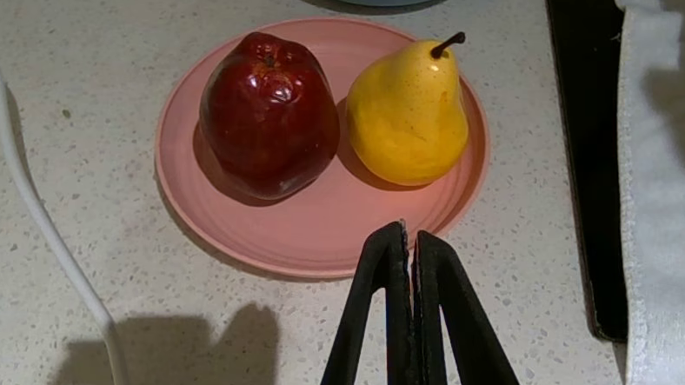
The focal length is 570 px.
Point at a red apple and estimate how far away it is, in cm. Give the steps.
Pixel: (267, 104)
Endpoints: (233, 50), (309, 184)
Apparent size = sqrt((309 - 233)^2 + (184 - 50)^2) = 154 px
Real size: about 7.7 cm
Depth = focal length * real size / apparent size = 570 * 7.7 / 154 = 28.5 cm
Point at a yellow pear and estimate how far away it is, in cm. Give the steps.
Pixel: (406, 117)
Endpoints: (404, 47), (409, 185)
Apparent size = sqrt((409 - 404)^2 + (185 - 47)^2) = 138 px
Real size: about 7.5 cm
Depth = focal length * real size / apparent size = 570 * 7.5 / 138 = 31.0 cm
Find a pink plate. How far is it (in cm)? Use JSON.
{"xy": [298, 237], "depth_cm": 32.4}
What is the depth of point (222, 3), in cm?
42.3
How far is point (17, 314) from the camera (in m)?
0.299
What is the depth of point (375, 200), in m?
0.338
